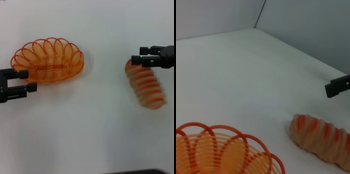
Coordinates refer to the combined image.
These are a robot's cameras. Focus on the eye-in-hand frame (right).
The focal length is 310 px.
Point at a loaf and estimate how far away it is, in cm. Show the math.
Position in the image: (336, 145)
Edge pixels: (330, 163), (344, 130)
Apparent span = sqrt((344 - 330)**2 + (163 - 130)**2) = 36 px
Actual span ~ 5.0 cm
Depth = focal length * actual span / apparent span = 310 * 5.0 / 36 = 43.1 cm
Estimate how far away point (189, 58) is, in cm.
55.4
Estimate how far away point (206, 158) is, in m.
0.309
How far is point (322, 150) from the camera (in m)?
0.416
